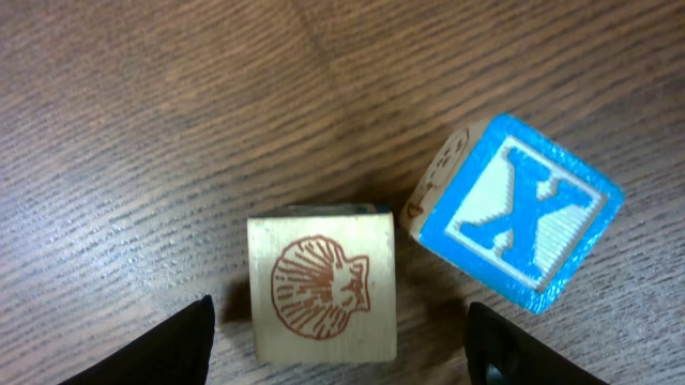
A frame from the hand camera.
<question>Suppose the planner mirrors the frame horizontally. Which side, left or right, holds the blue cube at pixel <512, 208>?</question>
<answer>left</answer>
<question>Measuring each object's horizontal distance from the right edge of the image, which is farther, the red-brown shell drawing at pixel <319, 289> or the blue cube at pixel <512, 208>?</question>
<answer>the red-brown shell drawing</answer>
